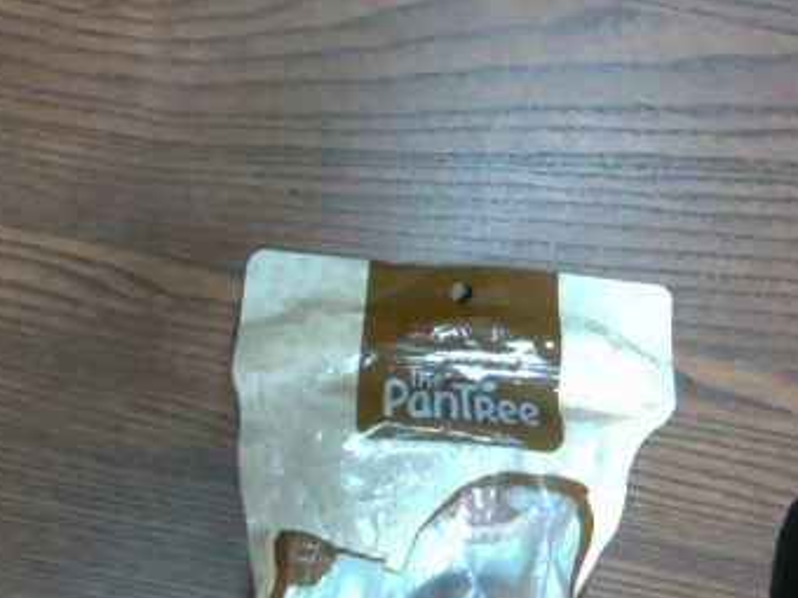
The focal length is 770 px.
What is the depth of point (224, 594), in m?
0.28
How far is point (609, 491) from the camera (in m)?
0.27
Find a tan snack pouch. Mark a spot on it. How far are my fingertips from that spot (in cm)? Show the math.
Where the fingertips would meet: pixel (354, 541), depth: about 9.5 cm
Tan snack pouch: pixel (456, 388), depth: about 26.0 cm
Forward = object depth - fingertip depth = 26.0 - 9.5 = 16.5 cm
Right of the fingertips: about 3.3 cm
Down from the fingertips: about 0.6 cm
Total distance = sqrt(forward^2 + right^2 + down^2) = sqrt(16.5^2 + 3.3^2 + 0.6^2) = 16.8 cm
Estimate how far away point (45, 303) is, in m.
0.28
